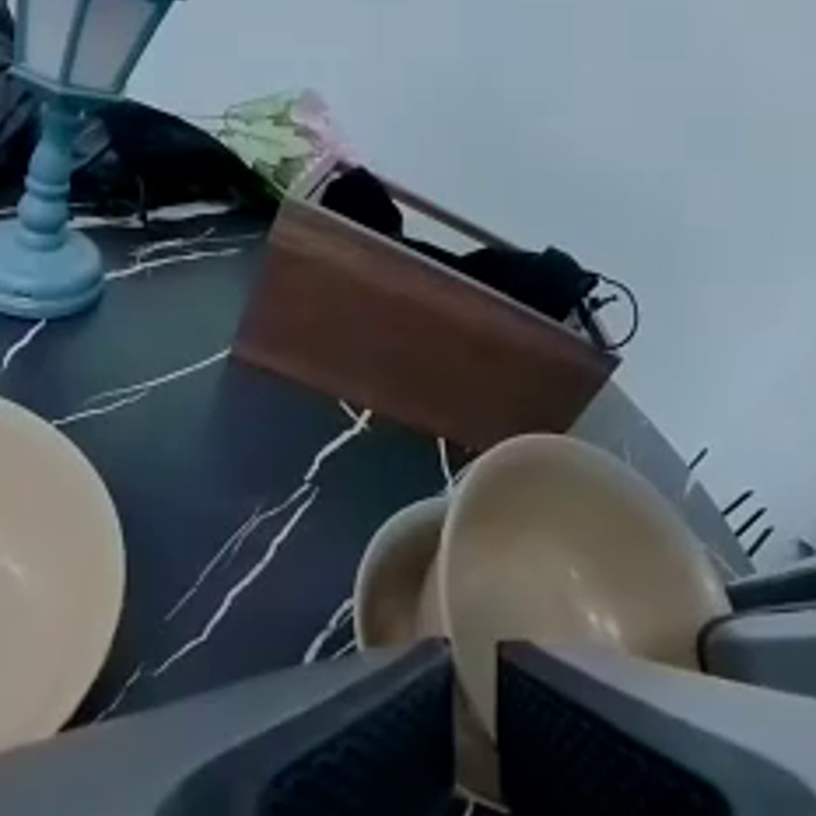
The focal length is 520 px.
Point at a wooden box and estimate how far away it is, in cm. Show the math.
Position in the image: (411, 313)
Edges: (259, 275), (583, 409)
Size in pixels = sqrt((583 - 259)^2 + (409 - 275)^2) = 351 px
Actual size: about 19.4 cm
Distance = focal length * actual size / size in pixels = 520 * 19.4 / 351 = 28.7 cm
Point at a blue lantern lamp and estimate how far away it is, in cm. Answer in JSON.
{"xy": [57, 110], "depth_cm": 18.2}
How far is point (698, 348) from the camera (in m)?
0.820
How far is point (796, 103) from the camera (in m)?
0.604
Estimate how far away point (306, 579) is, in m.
0.195
